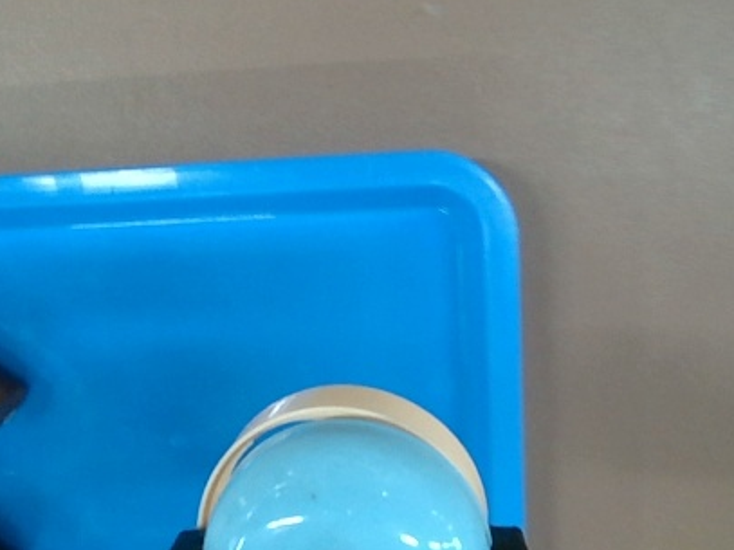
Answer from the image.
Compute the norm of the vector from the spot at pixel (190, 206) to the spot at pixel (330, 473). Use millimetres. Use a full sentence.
The estimated distance from the spot at pixel (330, 473) to the spot at pixel (190, 206) is 217 mm.
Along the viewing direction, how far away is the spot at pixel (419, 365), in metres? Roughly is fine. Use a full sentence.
The camera sees the spot at pixel (419, 365) at a depth of 0.32 m.
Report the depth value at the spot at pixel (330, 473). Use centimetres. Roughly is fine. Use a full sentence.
From the viewpoint of this photo, the spot at pixel (330, 473) is 13 cm away.
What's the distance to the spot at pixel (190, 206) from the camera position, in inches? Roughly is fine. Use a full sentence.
Measured from the camera, the spot at pixel (190, 206) is 13 in away.
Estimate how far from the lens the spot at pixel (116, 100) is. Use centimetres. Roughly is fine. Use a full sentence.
The distance from the camera to the spot at pixel (116, 100) is 33 cm.
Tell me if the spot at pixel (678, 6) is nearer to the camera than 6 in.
No
